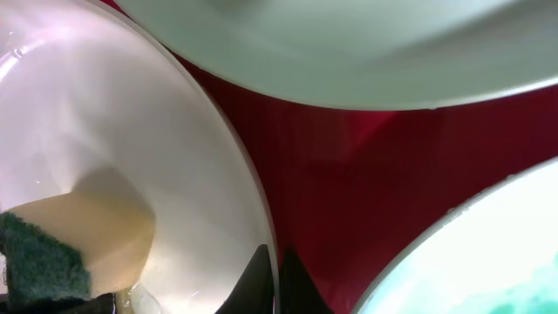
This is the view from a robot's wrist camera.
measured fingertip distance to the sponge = 7 cm
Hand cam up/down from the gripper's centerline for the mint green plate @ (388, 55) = up
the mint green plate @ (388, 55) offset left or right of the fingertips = 3 cm to the right
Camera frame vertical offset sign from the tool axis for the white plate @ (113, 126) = up
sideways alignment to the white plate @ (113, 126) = 6 cm to the left
